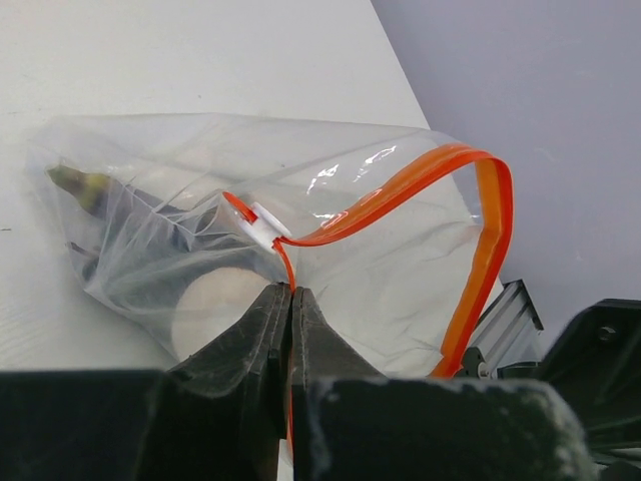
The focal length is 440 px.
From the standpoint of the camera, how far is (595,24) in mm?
569

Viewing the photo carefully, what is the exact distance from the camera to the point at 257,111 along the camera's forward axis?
463 mm

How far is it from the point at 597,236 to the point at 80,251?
68.2cm

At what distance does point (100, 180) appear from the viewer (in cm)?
31.2

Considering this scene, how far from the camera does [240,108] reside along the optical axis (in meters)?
0.45

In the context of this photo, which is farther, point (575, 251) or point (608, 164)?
point (575, 251)

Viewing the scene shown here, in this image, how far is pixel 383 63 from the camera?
66.7cm

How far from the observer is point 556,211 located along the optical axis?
2.220 feet

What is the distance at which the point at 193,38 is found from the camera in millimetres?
434

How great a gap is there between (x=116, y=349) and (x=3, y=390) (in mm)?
305

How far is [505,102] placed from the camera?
662 mm

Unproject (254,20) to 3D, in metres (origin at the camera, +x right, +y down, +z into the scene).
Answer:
(-0.076, -0.255, 0.502)

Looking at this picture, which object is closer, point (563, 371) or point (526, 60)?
point (563, 371)

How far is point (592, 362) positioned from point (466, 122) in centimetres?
59.9

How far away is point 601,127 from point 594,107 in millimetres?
29

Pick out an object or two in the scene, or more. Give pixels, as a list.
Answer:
- red zipper [398,184]

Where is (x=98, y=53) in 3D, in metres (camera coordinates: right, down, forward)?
(-0.188, -0.158, 0.360)

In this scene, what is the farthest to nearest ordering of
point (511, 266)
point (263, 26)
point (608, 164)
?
1. point (511, 266)
2. point (608, 164)
3. point (263, 26)
